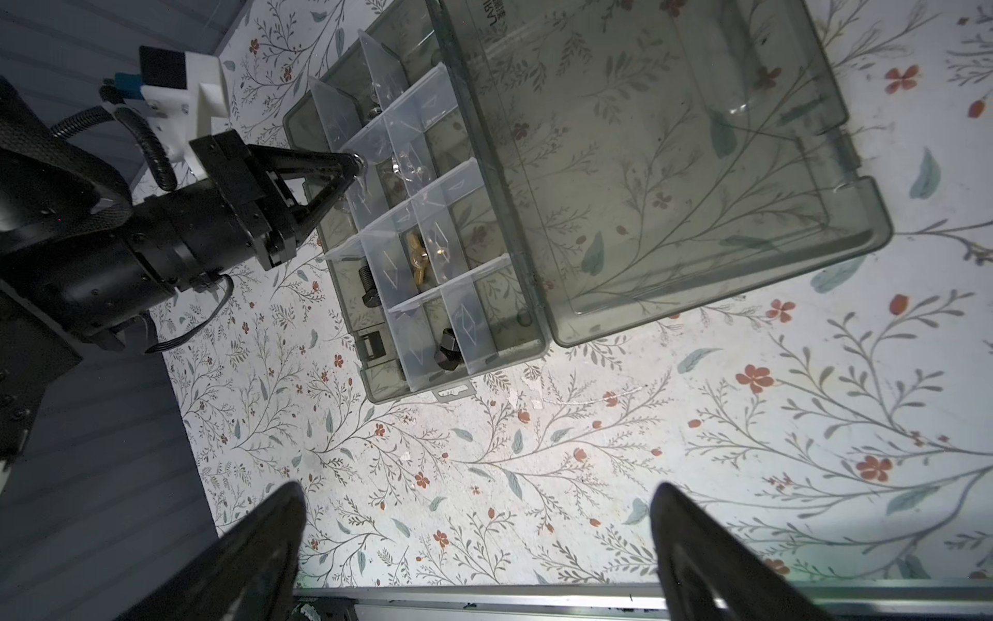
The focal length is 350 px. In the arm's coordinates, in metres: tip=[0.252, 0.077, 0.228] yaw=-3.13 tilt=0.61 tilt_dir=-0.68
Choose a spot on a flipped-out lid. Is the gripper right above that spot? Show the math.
Flipped-out lid: at (663, 117)
Where the gripper would land: (603, 345)
Error right in the image ≈ 0.038 m
Error up in the image ≈ 0.160 m
Image right, in the arm's axes = (cos(yaw), sin(yaw)) = (cos(-3.13), sin(-3.13)) = (-1.000, -0.012)
Image up, in the arm's axes = (-sin(yaw), cos(yaw)) = (0.012, -1.000)
Move = error right · image right + error up · image up = 0.038 · (-1.000, -0.012) + 0.160 · (0.012, -1.000) = (-0.036, -0.160) m
Goal = tip + move = (0.252, 0.077) + (-0.036, -0.160) = (0.216, -0.083) m
Length of the move = √((-0.036)² + (-0.160)²) = 0.164 m
Lined up (within 0.02 m)? 0.164 ≥ 0.02, so no
